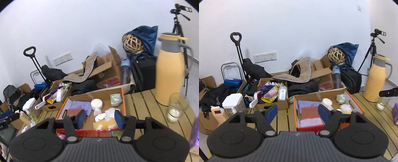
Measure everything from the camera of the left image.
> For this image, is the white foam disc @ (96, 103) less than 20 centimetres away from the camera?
no
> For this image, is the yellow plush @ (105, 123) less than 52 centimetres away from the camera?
yes
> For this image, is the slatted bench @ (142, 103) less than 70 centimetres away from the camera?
yes
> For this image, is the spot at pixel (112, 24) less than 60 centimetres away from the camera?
no
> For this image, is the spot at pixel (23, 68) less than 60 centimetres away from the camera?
no
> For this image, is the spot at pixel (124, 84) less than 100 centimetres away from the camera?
yes
